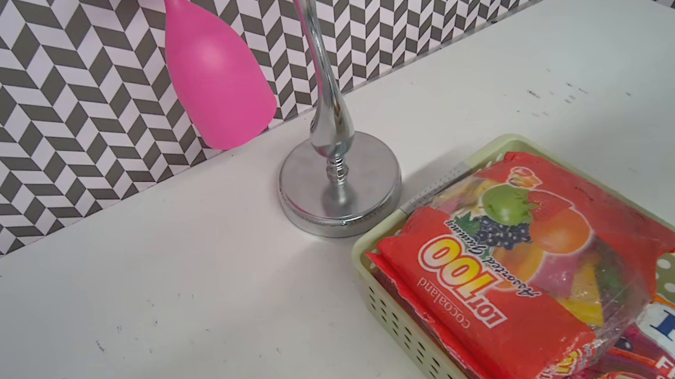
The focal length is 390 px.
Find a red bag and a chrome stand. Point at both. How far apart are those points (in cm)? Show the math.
Red bag: at (519, 266), depth ≈ 26.6 cm
Chrome stand: at (338, 174), depth ≈ 44.4 cm
Gap across the image ≈ 13.1 cm
Depth gap = 44.4 - 26.6 = 17.8 cm
Straight-line distance = √(gap across the image² + depth gap²) = √(13.1² + 17.8²) = 22.1 cm
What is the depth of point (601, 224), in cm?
27.1
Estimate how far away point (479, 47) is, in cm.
60.5
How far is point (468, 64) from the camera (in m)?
0.58
